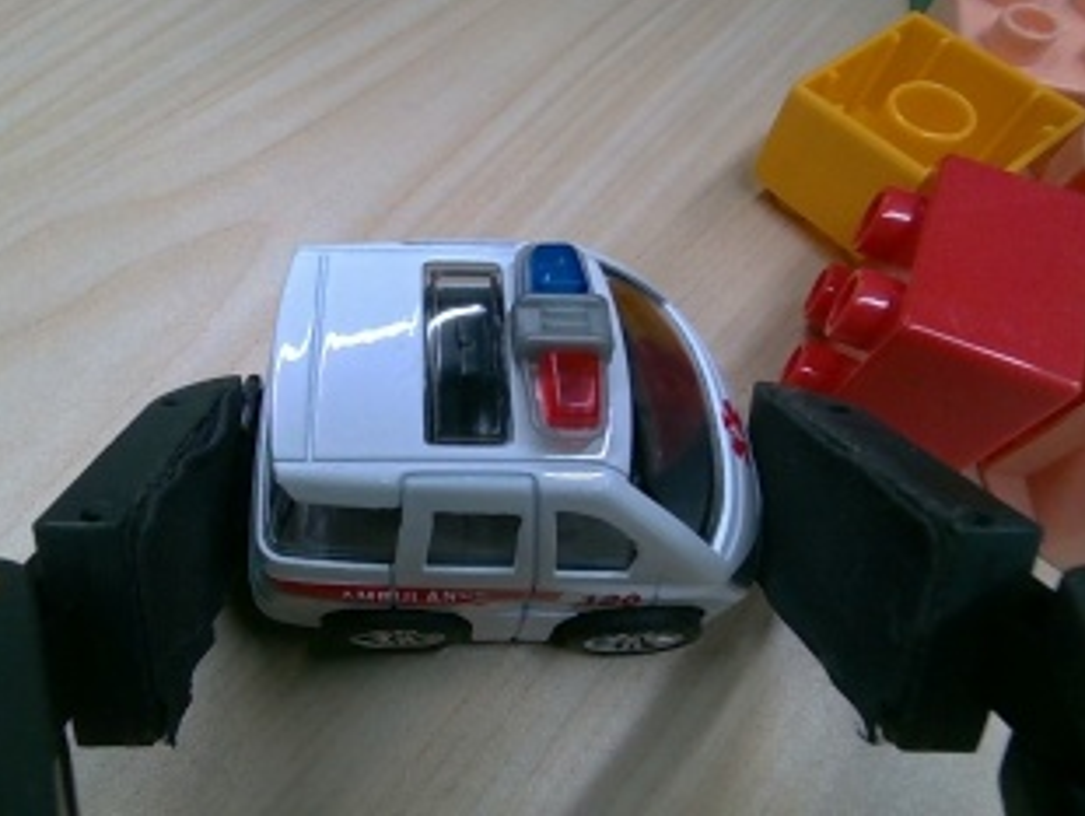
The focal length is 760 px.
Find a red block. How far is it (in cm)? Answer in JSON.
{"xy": [946, 344], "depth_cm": 8.4}
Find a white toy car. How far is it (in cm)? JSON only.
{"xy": [509, 488], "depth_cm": 6.9}
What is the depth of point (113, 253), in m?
0.13
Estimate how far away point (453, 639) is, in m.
0.09
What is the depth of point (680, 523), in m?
0.07
